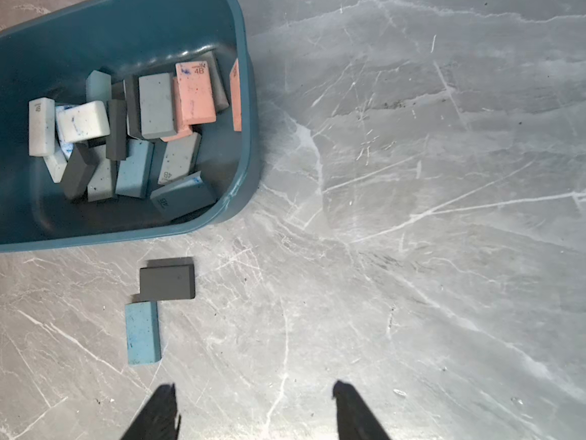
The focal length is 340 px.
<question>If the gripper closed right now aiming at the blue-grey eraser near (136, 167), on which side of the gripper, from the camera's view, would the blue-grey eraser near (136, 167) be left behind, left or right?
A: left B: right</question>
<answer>A</answer>
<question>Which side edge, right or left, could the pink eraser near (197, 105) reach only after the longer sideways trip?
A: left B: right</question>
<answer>B</answer>
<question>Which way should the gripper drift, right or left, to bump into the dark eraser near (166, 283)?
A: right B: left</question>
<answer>B</answer>
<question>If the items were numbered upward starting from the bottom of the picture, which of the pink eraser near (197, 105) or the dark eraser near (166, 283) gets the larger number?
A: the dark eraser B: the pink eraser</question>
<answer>B</answer>
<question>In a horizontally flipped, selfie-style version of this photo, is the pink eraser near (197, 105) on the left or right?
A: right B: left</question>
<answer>A</answer>
